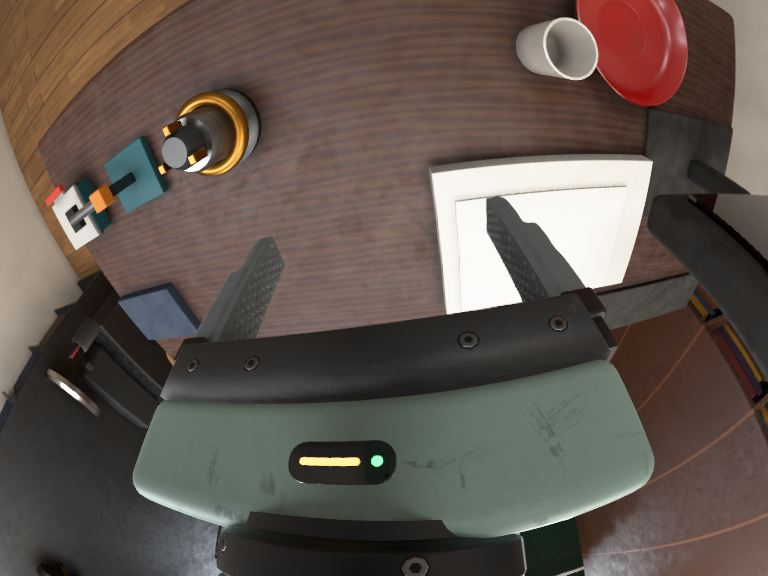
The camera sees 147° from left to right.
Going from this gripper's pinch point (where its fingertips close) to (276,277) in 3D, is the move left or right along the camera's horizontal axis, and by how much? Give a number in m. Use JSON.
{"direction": "left", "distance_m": 0.053}

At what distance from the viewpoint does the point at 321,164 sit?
17.29 inches

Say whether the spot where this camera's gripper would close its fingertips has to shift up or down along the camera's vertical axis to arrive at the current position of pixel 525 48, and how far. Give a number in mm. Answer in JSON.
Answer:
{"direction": "up", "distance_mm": 295}

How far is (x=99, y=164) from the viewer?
38.4 cm

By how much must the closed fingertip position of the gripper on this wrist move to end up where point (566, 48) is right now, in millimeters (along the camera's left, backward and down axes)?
(-270, -130, -322)

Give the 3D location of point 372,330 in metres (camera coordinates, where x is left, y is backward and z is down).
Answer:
(0.003, -0.067, 0.010)

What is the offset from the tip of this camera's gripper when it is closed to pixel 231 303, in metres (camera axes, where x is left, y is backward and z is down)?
(0.059, 0.040, 0.035)

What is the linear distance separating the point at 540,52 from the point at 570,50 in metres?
0.094

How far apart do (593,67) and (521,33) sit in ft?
0.375

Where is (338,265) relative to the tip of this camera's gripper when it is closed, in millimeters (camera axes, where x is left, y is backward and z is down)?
(84, -418, -14)

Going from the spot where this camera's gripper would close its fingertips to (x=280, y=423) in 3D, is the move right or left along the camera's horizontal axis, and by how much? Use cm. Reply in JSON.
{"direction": "left", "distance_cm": 1.7}

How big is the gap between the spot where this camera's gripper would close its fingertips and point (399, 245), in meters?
0.394

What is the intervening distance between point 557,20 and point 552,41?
102 mm

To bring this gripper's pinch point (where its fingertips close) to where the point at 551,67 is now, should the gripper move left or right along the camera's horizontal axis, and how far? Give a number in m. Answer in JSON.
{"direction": "right", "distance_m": 0.208}

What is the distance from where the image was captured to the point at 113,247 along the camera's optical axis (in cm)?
51.8

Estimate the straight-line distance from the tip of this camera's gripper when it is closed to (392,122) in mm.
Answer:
329

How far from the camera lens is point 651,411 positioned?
3.420 feet

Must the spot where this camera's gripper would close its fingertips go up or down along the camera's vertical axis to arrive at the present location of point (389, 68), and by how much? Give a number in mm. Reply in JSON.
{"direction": "up", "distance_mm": 280}

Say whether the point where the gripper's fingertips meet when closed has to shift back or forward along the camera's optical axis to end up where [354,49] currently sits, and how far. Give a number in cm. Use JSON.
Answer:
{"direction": "forward", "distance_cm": 17.4}

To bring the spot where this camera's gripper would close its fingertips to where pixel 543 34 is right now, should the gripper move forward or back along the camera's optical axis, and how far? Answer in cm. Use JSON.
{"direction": "forward", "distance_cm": 7.9}
